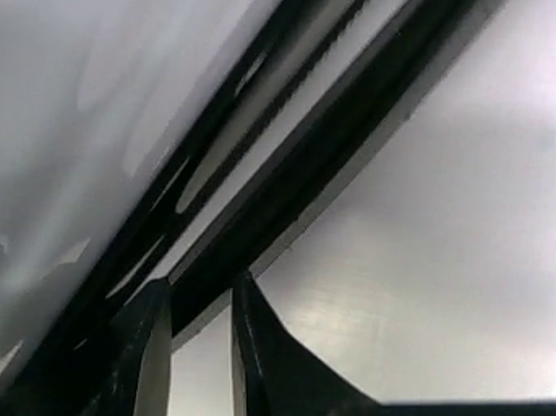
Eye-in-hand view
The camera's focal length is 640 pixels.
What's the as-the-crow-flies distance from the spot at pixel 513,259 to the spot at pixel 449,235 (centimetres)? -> Around 1.9 cm
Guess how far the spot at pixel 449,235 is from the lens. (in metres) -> Around 0.204 m
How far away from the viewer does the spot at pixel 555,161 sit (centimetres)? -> Around 19.2 cm
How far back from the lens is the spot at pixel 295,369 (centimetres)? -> Around 9.0 cm
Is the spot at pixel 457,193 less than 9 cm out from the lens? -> No
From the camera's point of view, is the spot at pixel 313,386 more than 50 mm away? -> Yes
